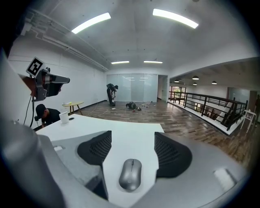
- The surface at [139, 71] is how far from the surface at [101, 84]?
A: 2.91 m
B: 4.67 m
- A
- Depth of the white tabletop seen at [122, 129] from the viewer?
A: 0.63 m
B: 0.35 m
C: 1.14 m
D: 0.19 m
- B
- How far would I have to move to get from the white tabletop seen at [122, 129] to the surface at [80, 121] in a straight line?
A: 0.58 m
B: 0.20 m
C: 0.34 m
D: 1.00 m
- C
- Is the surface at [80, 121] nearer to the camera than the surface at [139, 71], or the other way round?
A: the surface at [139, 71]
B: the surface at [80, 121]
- B
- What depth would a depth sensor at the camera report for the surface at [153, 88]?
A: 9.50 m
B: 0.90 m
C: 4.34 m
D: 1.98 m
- C
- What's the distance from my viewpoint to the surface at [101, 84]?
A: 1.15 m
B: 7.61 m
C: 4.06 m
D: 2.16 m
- C
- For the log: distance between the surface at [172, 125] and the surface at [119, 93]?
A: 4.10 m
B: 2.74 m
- A
